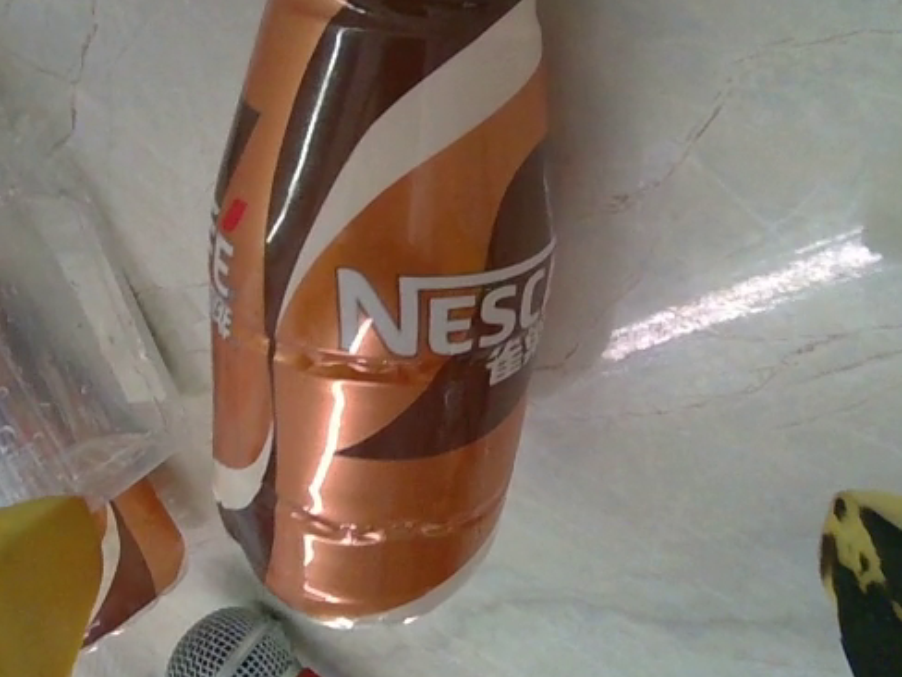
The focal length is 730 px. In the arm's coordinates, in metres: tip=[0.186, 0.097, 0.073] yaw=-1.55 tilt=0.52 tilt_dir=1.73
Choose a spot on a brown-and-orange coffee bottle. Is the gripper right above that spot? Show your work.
Brown-and-orange coffee bottle: at (400, 276)
Going straight down, the gripper lands at: (618, 289)
Gap right in the image ≈ -0.017 m
Gap up in the image ≈ 0.024 m
Image right, in the arm's axes = (cos(yaw), sin(yaw)) = (cos(-1.55), sin(-1.55)) = (0.021, -1.000)
Image up, in the arm's axes = (-sin(yaw), cos(yaw)) = (1.000, 0.021)
Move = gap right × image right + gap up × image up = -0.017 × (0.021, -1.000) + 0.024 × (1.000, 0.021) = (0.024, 0.018) m
New position = tip + move = (0.186, 0.097) + (0.024, 0.018) = (0.210, 0.115) m
Length of the move = √(0.024² + 0.018²) = 0.030 m
Lined up (within 0.02 m)? 0.030 ≥ 0.02, so no
